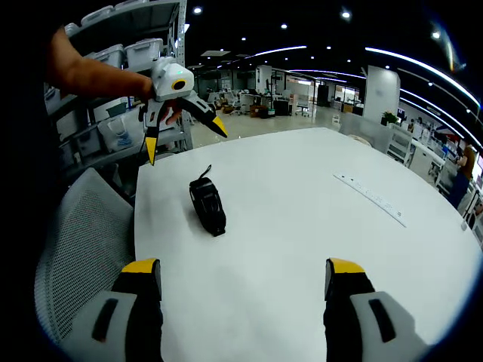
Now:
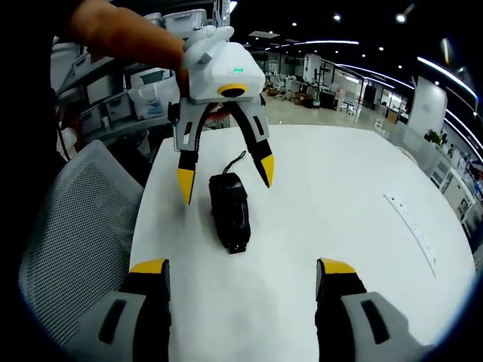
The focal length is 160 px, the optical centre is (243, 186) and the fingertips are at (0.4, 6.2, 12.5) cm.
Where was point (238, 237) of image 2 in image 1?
[217, 221]
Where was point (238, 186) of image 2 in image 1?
[210, 184]
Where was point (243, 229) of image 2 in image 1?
[219, 213]
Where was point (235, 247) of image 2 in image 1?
[216, 231]
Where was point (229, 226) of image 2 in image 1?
[209, 213]
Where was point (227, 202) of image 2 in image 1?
[204, 195]
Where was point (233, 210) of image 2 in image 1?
[210, 200]
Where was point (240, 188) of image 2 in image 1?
[212, 185]
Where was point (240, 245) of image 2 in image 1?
[220, 228]
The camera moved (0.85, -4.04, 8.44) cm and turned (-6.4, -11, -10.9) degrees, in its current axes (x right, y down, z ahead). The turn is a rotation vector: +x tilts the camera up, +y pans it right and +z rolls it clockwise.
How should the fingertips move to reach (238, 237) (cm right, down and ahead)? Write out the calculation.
Same point in image 1: (217, 221)
Lens distortion: small
Without the rotation = (217, 221) rotated by (6.4, 11, 10.9) degrees = (244, 200)
Shift in y = 200 - 237 = -37 px
Pixels from centre = 200 - 186 = 14 px
Depth = (focal length * move down - pixels from centre * move ahead) / shift = (160 * (-4.04) - 14 * 8.44) / (-37) = (-646.4 - 118.16) / (-37) = -764.56 / (-37) = 20.7 cm
Right of the camera: about -0.8 cm
Down from the camera: about 6.9 cm
Offset = (right, down, depth) - fingertips = (-0.8, 6.9, 20.7) - (0.4, 6.2, 12.5) = (-1.2, 0.7, 8.2) cm
Between the fingers? no
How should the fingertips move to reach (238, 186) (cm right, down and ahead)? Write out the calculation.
Same point in image 1: (210, 184)
Lens distortion: small
Without the rotation = (210, 184) rotated by (6.4, 11, 10.9) degrees = (244, 163)
Shift in y = 163 - 186 = -23 px
Pixels from centre = 163 - 186 = -23 px
Depth = (focal length * move down - pixels from centre * move ahead) / shift = (160 * (-4.04) - (-23) * 8.44) / (-23) = (-646.4 - (-194.12)) / (-23) = -452.28 / (-23) = 19.7 cm
Right of the camera = (x - centre x) * depth / focal length = (238 - 243) * 19.7 / 160 = -0.6 cm
Down from the camera = (y - centre y) * depth / focal length = (186 - 186) * 19.7 / 160 = 0.0 cm
Offset = (right, down, depth) - fingertips = (-0.6, 0.0, 19.7) - (0.4, 6.2, 12.5) = (-1.0, -6.2, 7.2) cm
Between the fingers? no
